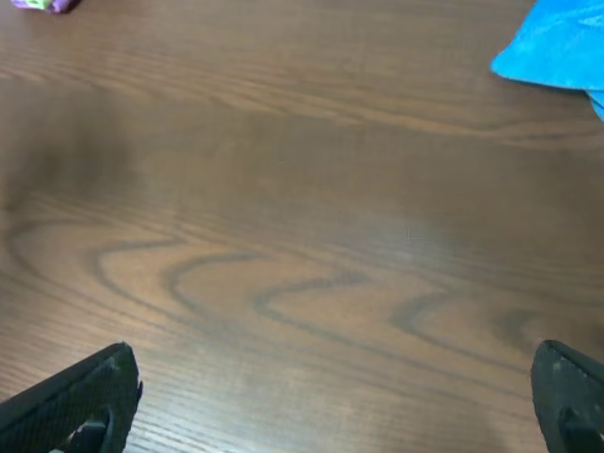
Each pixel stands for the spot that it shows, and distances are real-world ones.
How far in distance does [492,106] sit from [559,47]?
91mm

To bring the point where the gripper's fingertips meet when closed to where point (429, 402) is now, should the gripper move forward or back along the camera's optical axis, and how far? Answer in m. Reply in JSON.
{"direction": "forward", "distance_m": 0.248}

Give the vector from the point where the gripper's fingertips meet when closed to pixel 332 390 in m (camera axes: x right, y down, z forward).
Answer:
(0.022, 0.111, 0.265)

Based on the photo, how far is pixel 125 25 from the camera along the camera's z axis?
60.0cm

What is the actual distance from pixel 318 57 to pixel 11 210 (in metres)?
0.41

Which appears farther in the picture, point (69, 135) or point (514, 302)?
point (69, 135)

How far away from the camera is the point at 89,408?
80 millimetres

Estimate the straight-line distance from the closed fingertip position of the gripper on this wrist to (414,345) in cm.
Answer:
29.4

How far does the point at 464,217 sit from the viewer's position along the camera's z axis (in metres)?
0.41

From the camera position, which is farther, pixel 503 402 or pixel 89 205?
pixel 89 205

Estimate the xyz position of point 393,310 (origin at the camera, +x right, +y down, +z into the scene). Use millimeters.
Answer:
(86, 79, 379)

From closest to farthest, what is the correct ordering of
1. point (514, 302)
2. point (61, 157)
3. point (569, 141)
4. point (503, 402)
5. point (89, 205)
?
point (503, 402)
point (514, 302)
point (569, 141)
point (89, 205)
point (61, 157)

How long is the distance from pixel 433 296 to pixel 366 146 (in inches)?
7.16

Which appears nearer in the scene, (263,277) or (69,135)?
(263,277)

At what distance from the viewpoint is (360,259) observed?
0.40 metres

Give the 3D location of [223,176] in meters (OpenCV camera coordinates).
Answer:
(-0.088, -0.056, 0.468)

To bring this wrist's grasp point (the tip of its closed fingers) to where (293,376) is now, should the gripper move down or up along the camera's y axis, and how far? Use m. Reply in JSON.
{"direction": "down", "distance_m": 0.101}

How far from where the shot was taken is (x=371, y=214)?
1.382ft

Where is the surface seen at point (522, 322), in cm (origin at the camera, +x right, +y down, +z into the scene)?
(20.0, 8.7, 35.6)

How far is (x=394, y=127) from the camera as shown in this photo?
461mm

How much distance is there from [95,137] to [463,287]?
1.523ft

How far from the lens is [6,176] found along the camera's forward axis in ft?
1.69

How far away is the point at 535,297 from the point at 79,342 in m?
0.44

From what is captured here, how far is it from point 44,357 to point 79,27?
18.53 inches

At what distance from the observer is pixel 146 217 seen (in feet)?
1.51

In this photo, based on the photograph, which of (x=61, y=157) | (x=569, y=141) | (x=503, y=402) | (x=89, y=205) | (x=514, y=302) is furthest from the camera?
(x=61, y=157)

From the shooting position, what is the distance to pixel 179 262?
1.421ft
